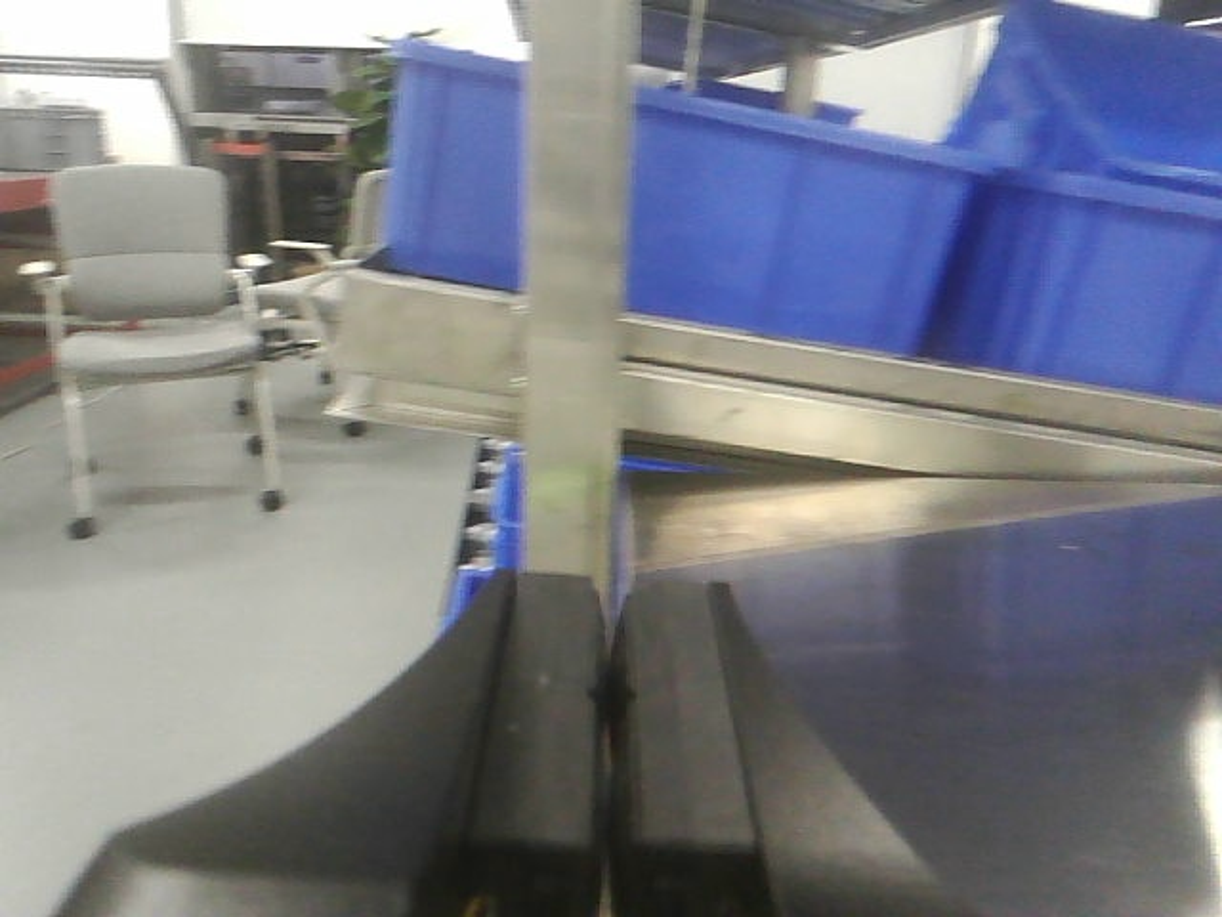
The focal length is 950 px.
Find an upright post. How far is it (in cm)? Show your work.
Location: (575, 287)
Edge pixels: (526, 300), (623, 300)
Apparent span = 623 - 526 = 97 px
True span: about 6.1 cm
Depth = focal length * true span / apparent span = 950 * 6.1 / 97 = 59.7 cm
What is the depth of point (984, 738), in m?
0.366
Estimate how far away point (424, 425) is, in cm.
68.2
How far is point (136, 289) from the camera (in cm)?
262.2
